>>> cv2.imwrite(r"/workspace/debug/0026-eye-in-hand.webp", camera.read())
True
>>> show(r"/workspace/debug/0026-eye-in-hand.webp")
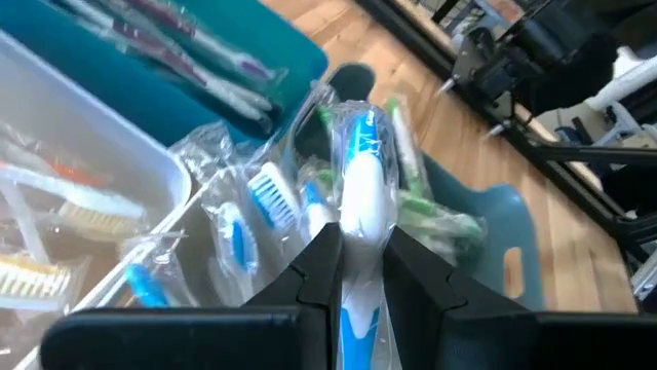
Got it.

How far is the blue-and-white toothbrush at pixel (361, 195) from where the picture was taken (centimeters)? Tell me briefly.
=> 9.5cm or so.
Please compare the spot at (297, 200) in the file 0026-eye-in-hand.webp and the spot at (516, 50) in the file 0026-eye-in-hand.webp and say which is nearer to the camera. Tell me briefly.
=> The spot at (297, 200) in the file 0026-eye-in-hand.webp, it seems.
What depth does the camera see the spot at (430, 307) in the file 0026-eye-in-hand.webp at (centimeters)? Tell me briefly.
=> 6.3cm.
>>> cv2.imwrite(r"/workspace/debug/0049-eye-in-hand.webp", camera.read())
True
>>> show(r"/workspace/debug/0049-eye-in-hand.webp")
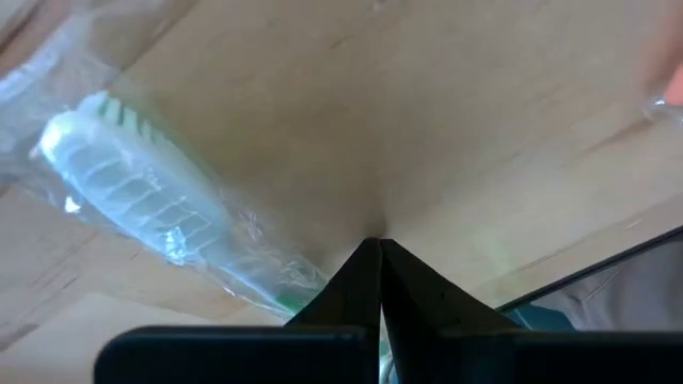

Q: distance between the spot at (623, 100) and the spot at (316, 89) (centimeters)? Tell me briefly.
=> Around 7.9cm, point to point.
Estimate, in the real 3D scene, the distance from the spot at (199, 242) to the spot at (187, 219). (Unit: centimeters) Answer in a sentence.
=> They're about 1.0cm apart.
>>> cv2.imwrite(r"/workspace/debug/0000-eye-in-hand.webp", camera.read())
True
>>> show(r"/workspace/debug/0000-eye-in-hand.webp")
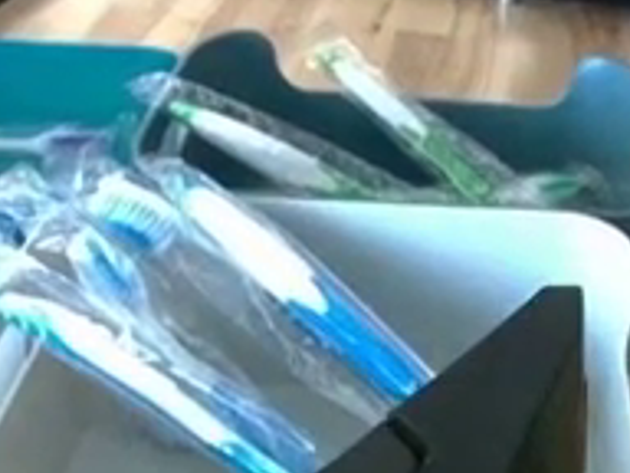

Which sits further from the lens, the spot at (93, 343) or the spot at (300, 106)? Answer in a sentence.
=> The spot at (300, 106) is farther.
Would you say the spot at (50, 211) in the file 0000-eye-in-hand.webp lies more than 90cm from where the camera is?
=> no
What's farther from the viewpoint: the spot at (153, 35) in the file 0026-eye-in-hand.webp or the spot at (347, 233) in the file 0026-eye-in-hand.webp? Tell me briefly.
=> the spot at (153, 35) in the file 0026-eye-in-hand.webp
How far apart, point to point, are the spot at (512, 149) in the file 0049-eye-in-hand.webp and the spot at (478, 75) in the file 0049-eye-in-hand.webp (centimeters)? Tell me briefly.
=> Roughly 2.7cm in a straight line.
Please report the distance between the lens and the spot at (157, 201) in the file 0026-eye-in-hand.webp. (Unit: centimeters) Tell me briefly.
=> Somewhere near 16.0cm.
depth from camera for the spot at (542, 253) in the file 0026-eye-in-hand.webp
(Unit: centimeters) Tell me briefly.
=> Roughly 41.9cm.
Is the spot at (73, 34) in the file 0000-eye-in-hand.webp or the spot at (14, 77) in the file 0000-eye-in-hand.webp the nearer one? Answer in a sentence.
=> The spot at (14, 77) in the file 0000-eye-in-hand.webp sits closer.
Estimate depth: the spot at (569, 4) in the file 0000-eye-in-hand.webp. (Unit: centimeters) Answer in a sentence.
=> It's roughly 75.2cm from the lens.
